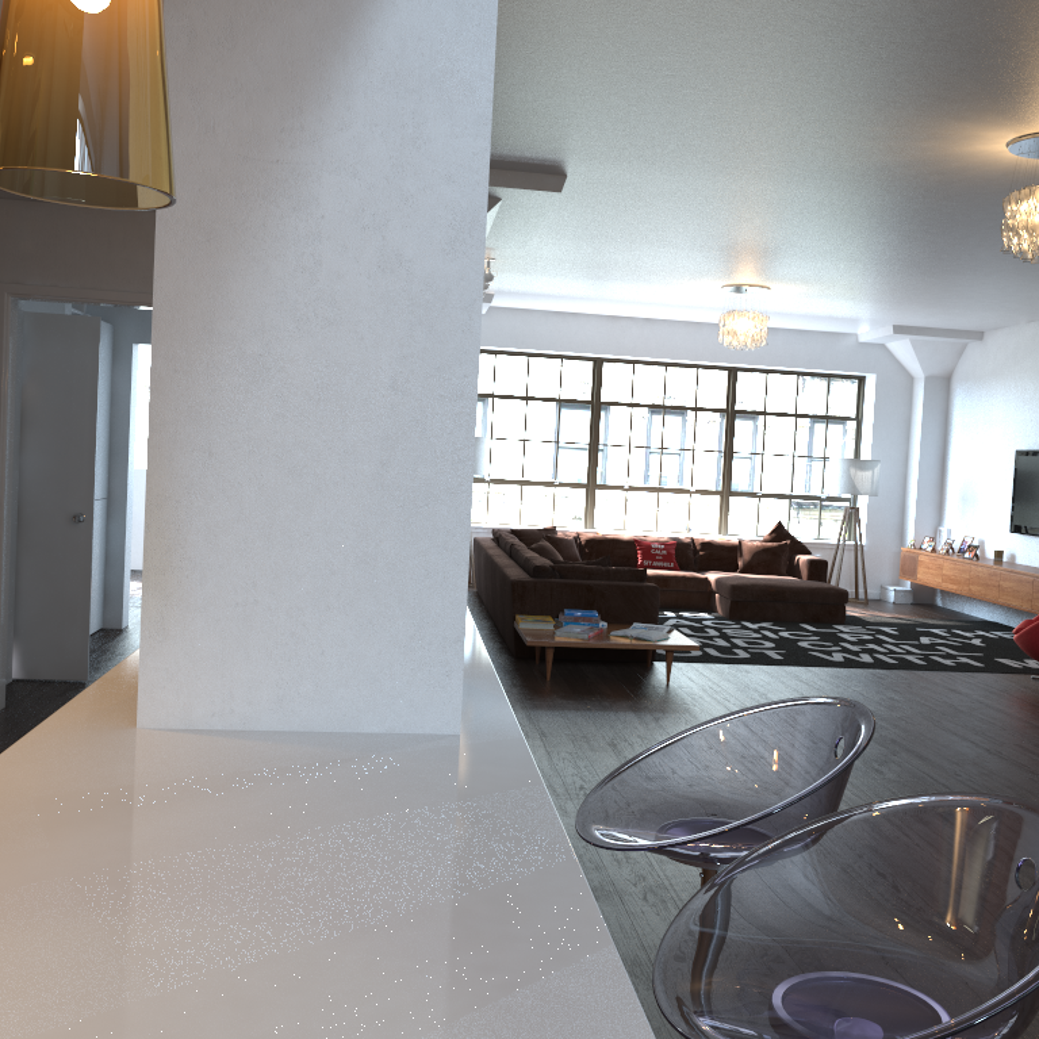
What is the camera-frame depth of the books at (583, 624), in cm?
818.7
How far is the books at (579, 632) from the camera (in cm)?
777.9
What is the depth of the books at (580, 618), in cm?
818.8
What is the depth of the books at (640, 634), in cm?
783.3
